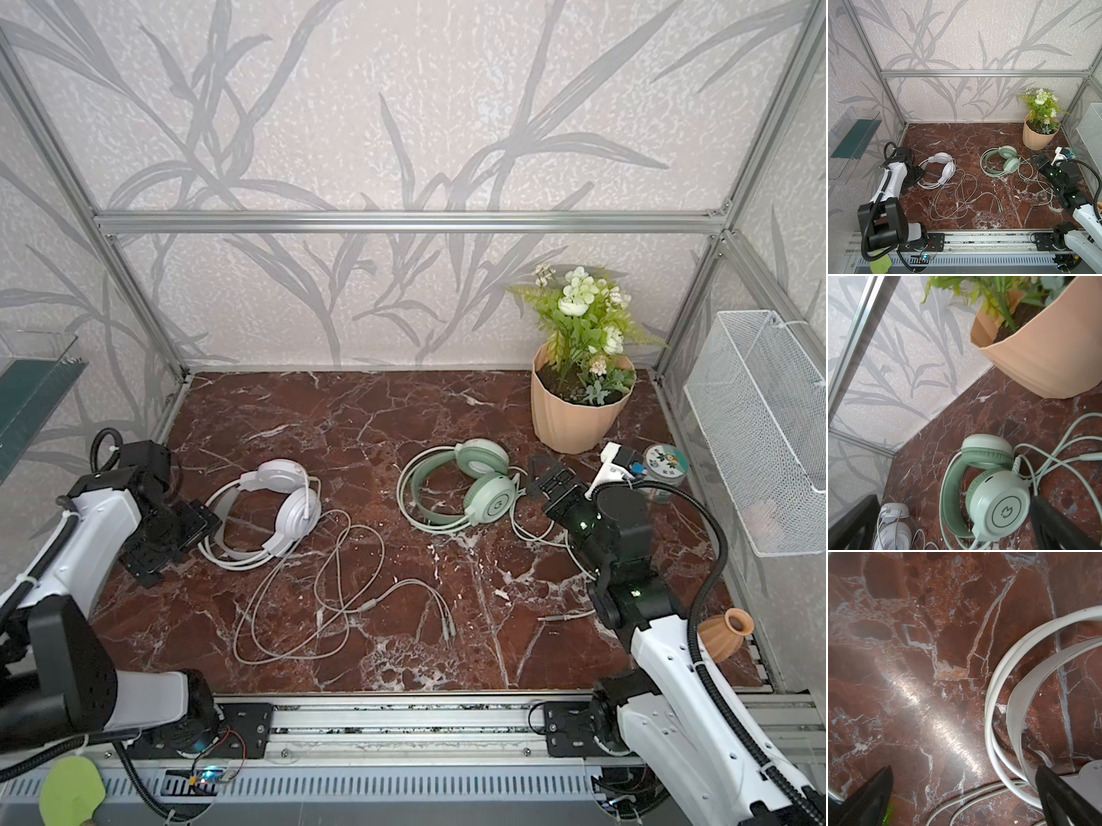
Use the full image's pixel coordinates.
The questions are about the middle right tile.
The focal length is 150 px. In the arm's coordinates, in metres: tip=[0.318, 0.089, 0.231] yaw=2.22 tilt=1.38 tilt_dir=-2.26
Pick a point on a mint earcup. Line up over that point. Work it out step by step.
Mint earcup: at (1001, 508)
Where the gripper would land: (1083, 544)
Gap right in the picture ≈ -0.064 m
Gap up in the picture ≈ 0.040 m
Picture right, in the arm's axes = (cos(yaw), sin(yaw)) = (cos(2.22), sin(2.22)) = (-0.605, 0.797)
Picture up, in the arm's axes = (-sin(yaw), cos(yaw)) = (-0.797, -0.605)
Move = gap right × picture right + gap up × picture up = -0.064 × (-0.605, 0.797) + 0.040 × (-0.797, -0.605) = (0.007, -0.075) m
Goal = tip + move = (0.318, 0.089) + (0.007, -0.075) = (0.325, 0.014) m
Distance to move = √(0.007² + (-0.075)²) = 0.075 m
Already lined up (within 0.02 m)? 0.075 ≥ 0.02, so no
